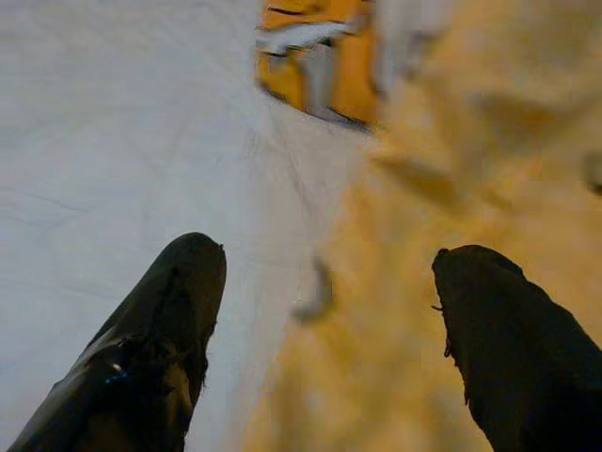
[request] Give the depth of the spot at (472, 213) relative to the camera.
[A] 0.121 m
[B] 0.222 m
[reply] B
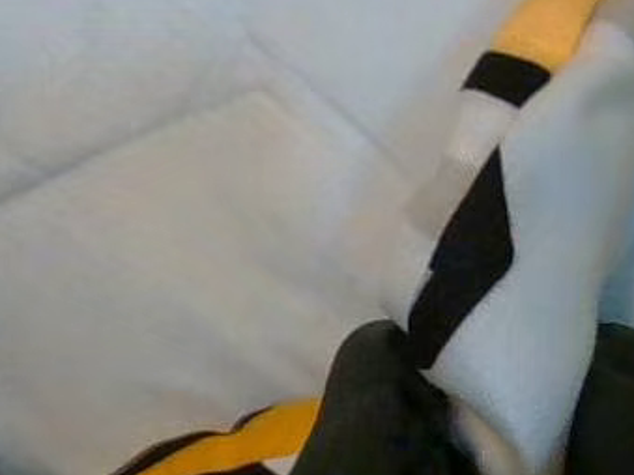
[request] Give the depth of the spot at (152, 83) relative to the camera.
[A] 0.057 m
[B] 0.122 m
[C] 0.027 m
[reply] B
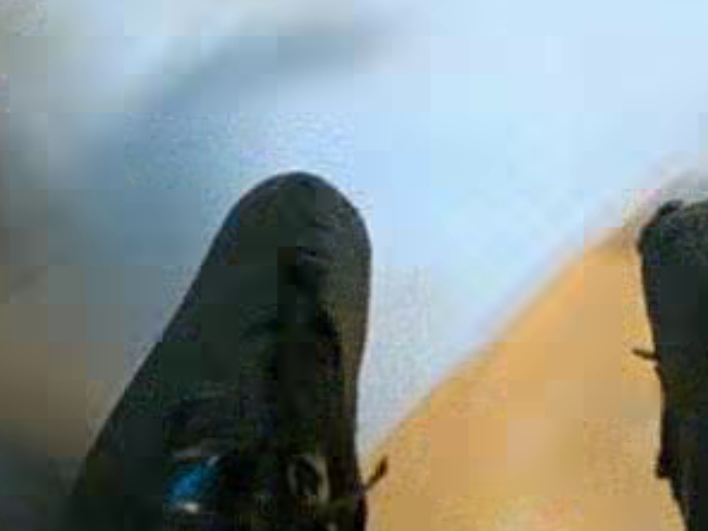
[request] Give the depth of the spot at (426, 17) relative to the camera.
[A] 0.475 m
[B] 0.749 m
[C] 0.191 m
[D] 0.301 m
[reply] D
